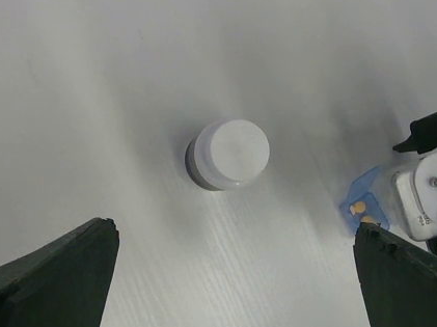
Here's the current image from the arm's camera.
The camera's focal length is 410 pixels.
1. For alignment with the white cap near x=228, y=153, what lateral step should the arm take (meters)?
left 0.005 m
2. What is the projected distance from the fingertips to the white cap near x=228, y=153 along the approach direction (meters)?
0.092 m
